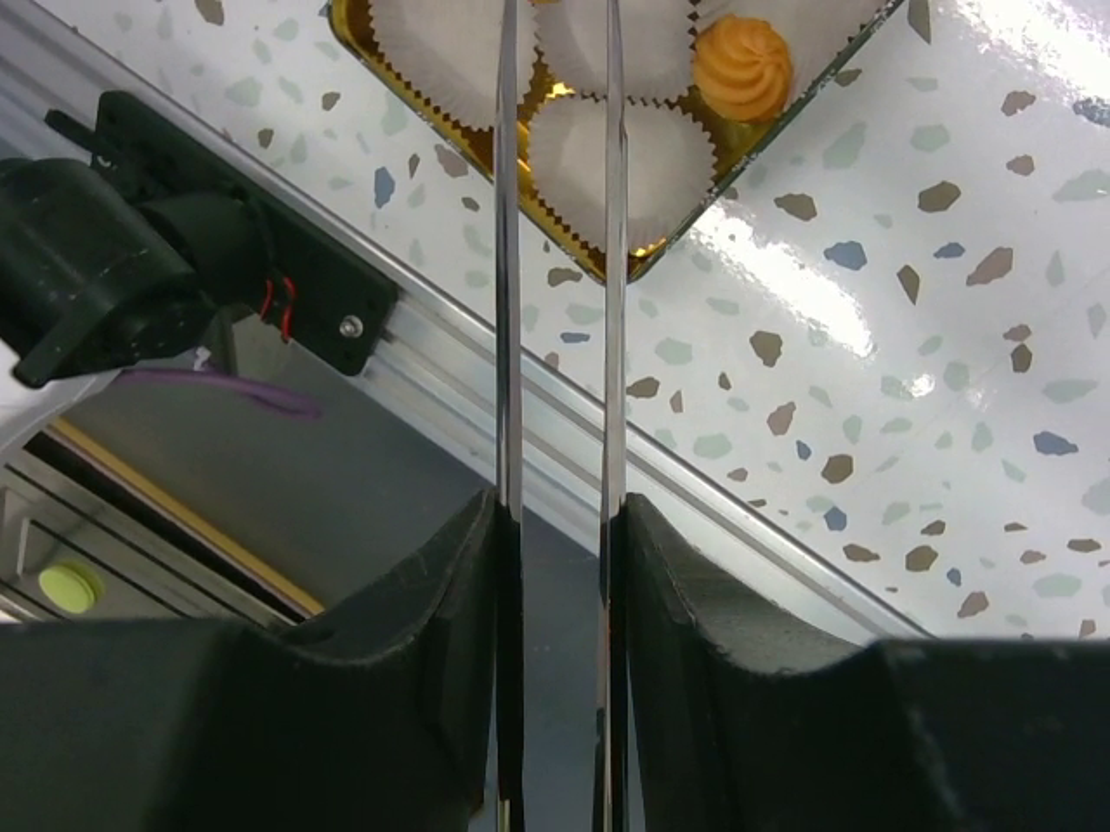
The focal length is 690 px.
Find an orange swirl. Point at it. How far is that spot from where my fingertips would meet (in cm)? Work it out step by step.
Where the fingertips would meet: pixel (562, 508), depth: about 14.9 cm
Orange swirl: pixel (743, 68), depth: about 25.6 cm
Ahead = object depth - fingertip depth = 25.6 - 14.9 = 10.7 cm
Right of the fingertips: about 6.7 cm
Down from the fingertips: about -15.4 cm
Total distance = sqrt(ahead^2 + right^2 + down^2) = sqrt(10.7^2 + 6.7^2 + (-15.4)^2) = 19.9 cm
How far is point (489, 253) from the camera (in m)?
0.36
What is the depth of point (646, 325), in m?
0.35
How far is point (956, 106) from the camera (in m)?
0.27
